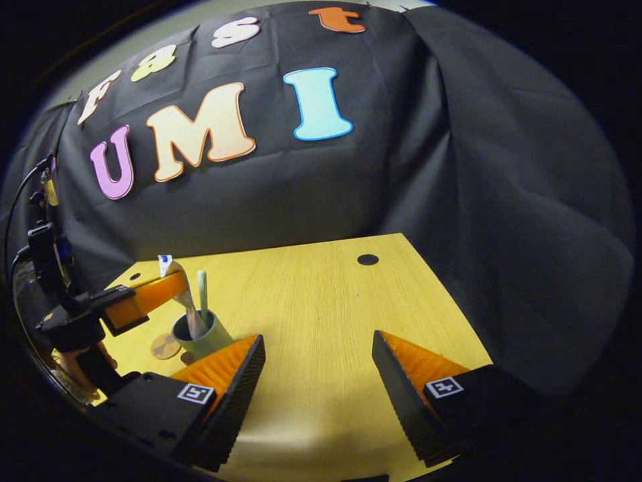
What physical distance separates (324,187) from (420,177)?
1.052ft

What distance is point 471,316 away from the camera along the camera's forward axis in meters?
0.641

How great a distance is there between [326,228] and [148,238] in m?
0.684

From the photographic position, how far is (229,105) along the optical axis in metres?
0.483

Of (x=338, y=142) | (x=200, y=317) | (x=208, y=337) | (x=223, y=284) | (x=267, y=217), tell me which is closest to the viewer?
(x=208, y=337)

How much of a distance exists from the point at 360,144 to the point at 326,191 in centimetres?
19.5

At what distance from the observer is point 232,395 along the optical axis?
69 mm

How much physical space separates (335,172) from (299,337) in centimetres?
50.5

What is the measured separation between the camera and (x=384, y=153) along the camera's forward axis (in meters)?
0.585

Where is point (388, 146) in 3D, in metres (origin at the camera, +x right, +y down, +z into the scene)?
(0.206, -0.326, 0.575)

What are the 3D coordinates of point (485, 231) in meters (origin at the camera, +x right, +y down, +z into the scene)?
(0.537, -0.038, 0.551)

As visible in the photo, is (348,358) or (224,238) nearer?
(348,358)

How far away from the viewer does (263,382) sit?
0.782 feet

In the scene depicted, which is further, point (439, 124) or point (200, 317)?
point (439, 124)

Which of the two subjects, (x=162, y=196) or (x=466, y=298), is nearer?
(x=162, y=196)

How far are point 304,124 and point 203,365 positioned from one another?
64.4 centimetres

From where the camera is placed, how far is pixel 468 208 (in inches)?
23.71

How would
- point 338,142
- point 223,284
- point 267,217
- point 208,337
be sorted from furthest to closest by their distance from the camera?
point 267,217 > point 338,142 > point 223,284 > point 208,337

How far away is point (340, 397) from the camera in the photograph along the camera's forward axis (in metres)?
0.206

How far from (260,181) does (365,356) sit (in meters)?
0.571

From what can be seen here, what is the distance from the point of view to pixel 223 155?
555 millimetres

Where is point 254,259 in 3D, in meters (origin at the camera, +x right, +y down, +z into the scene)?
(-0.197, 0.061, 0.612)

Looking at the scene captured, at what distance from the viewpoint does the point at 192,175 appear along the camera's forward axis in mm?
564
